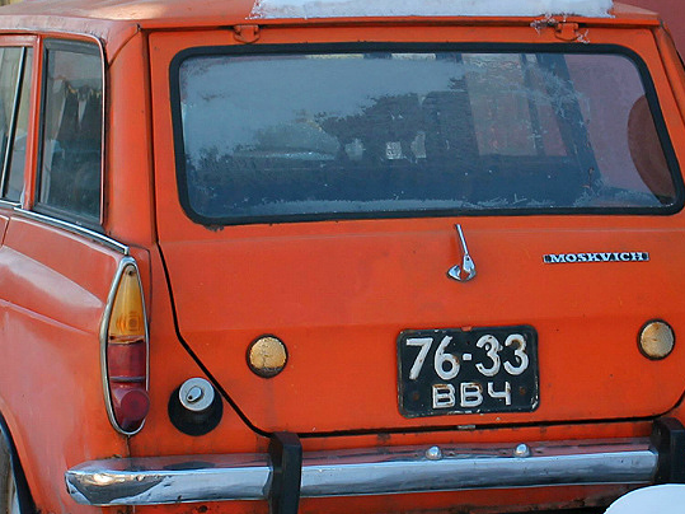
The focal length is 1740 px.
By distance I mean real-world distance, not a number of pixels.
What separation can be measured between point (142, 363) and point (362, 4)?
1.17m

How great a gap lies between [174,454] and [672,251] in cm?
135

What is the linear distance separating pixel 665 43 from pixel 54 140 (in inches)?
65.4

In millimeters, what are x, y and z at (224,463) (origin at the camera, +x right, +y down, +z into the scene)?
(-267, 466, 3940)

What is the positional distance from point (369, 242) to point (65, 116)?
0.98m

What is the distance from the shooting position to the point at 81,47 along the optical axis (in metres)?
4.56

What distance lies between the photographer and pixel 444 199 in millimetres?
4382

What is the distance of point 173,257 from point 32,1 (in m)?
1.57

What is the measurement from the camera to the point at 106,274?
3.96 m

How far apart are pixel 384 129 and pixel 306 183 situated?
0.86 feet

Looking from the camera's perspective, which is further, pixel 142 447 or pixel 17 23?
pixel 17 23

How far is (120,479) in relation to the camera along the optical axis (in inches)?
151

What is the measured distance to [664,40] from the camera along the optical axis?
4715 mm

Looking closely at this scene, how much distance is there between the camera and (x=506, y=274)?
4.22 meters

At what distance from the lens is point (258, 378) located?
4.03 meters

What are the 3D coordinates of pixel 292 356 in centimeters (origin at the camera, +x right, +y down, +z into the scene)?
(-12, 23, 406)

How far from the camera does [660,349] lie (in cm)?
431

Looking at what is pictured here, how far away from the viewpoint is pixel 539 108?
4600 mm

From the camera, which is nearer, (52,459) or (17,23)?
(52,459)

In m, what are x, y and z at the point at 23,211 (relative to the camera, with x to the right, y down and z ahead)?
(-0.87, -0.12, 4.69)
